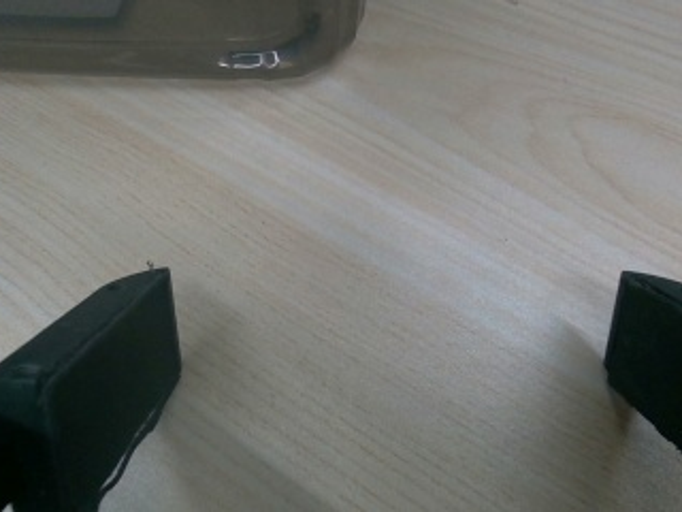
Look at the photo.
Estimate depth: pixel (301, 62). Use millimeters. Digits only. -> 140
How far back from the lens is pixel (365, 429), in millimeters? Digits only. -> 93
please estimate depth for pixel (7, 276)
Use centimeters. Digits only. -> 11.0
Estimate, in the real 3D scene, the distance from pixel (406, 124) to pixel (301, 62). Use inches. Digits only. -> 1.5
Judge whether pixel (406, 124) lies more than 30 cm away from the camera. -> no
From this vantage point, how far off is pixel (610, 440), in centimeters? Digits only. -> 9.1
